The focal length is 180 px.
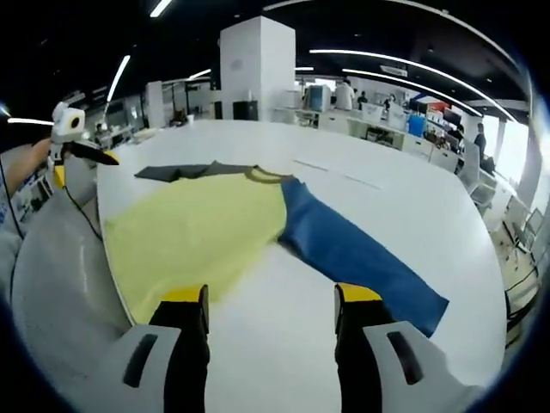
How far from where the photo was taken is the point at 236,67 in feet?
8.093

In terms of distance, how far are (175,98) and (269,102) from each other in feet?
18.706

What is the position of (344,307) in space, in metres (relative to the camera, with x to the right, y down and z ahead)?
(0.036, 0.050, 0.076)

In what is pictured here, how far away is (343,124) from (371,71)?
16.724 ft

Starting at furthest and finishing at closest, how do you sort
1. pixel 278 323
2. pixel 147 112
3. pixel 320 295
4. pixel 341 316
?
pixel 147 112
pixel 320 295
pixel 278 323
pixel 341 316

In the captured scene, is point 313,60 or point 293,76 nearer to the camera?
point 293,76

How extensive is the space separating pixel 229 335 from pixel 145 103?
8.020m

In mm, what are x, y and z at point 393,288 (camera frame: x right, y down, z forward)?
(169, 113, 193)

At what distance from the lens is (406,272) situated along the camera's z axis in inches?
8.34

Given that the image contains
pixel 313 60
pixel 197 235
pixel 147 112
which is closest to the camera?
pixel 197 235

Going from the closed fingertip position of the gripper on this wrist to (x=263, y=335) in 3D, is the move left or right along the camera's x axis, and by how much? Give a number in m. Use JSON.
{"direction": "left", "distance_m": 0.020}

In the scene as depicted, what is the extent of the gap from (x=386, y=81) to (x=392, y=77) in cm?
35.6

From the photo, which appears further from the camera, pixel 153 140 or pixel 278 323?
pixel 153 140

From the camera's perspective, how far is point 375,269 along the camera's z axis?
225 millimetres

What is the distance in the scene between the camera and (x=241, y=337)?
0.159m

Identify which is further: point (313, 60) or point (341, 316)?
point (313, 60)

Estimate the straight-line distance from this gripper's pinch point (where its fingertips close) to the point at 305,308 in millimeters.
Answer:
94

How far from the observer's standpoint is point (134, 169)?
590 mm

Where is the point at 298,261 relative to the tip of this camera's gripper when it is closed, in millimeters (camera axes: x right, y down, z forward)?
(27, 23, 124)

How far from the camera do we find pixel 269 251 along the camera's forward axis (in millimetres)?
269

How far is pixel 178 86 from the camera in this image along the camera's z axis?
219.27 inches

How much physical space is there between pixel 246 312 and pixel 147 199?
0.387 meters

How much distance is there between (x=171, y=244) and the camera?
26.9 cm

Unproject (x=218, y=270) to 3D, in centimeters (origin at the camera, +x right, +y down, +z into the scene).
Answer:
(-7.1, 8.5, 22.8)

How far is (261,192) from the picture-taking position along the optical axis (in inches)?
15.98

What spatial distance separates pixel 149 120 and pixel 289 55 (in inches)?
234.13

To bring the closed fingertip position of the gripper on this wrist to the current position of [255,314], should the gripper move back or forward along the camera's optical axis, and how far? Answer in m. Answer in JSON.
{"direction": "forward", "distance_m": 0.057}
